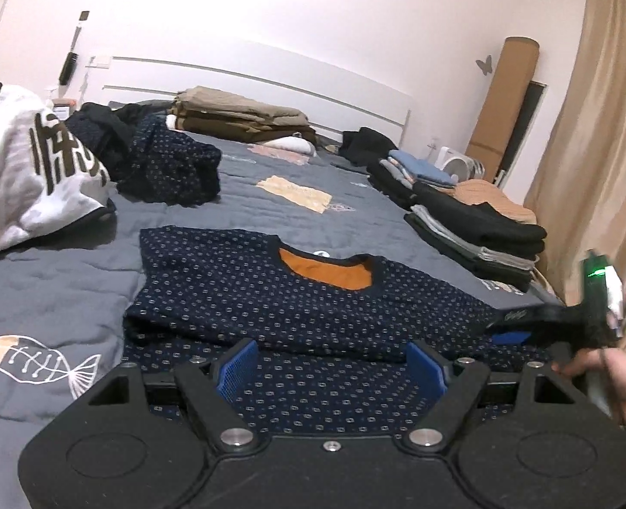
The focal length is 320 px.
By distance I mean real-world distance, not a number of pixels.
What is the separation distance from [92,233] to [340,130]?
1.567 metres

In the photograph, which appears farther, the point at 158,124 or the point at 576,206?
the point at 576,206

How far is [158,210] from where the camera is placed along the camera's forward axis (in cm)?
50.5

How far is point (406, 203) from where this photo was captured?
107.6 centimetres

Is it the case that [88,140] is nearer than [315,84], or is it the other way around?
[88,140]

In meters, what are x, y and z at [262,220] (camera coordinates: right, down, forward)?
(-0.095, -0.065, 0.607)

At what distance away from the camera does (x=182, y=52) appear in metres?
1.329

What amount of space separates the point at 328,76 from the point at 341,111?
213mm

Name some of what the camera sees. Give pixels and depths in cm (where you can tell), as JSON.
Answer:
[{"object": "white printed bag", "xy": [30, 167]}, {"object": "grey quilt", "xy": [43, 292]}, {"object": "beige curtain", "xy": [603, 154]}, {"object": "navy sweater", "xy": [280, 284], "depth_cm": 40.4}]

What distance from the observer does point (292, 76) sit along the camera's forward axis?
1529 mm

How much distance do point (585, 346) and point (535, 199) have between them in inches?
64.34

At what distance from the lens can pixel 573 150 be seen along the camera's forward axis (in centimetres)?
119.0

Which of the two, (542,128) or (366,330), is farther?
(542,128)

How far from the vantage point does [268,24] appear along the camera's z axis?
1.392m

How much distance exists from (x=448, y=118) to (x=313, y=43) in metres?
1.002

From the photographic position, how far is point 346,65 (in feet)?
5.208

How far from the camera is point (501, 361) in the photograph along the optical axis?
364 millimetres

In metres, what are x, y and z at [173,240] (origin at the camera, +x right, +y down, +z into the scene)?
(-0.183, -0.020, 0.395)
